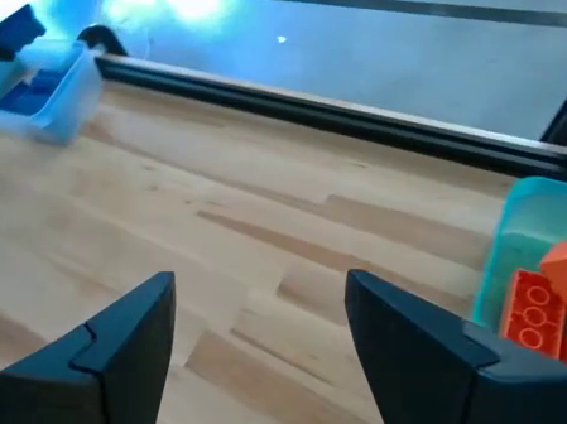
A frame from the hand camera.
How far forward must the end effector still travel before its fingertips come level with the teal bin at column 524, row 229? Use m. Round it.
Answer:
Still 0.22 m.
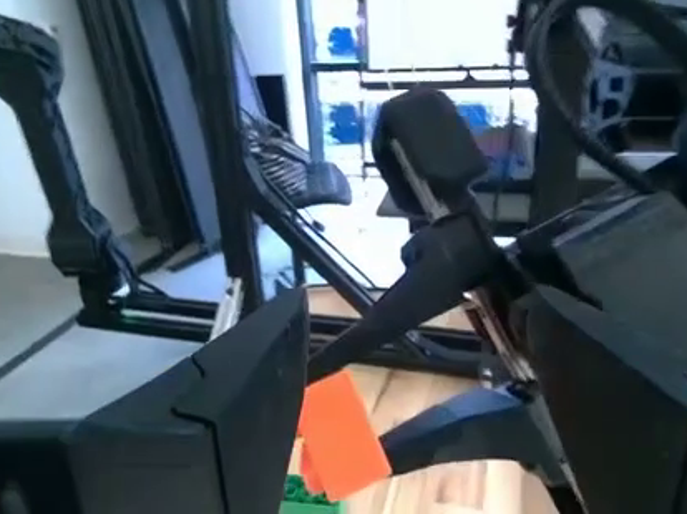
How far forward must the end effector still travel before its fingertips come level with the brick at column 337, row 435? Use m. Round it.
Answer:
Still 0.03 m.
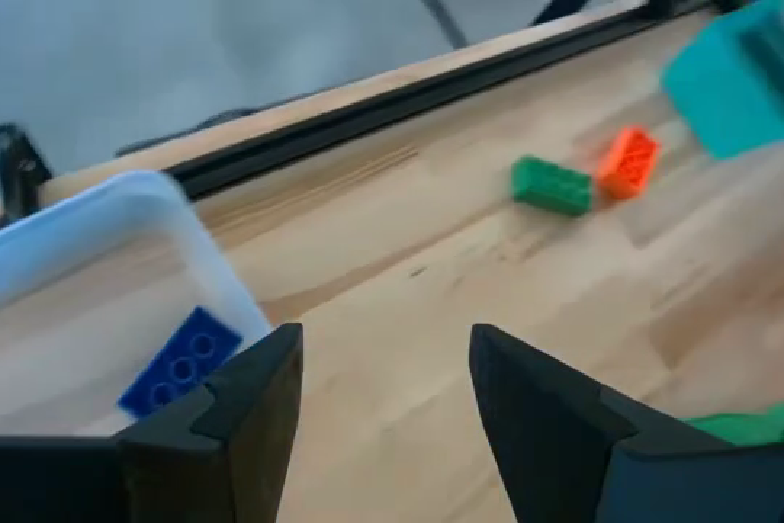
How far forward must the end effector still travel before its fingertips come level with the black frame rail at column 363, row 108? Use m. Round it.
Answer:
Still 0.27 m.
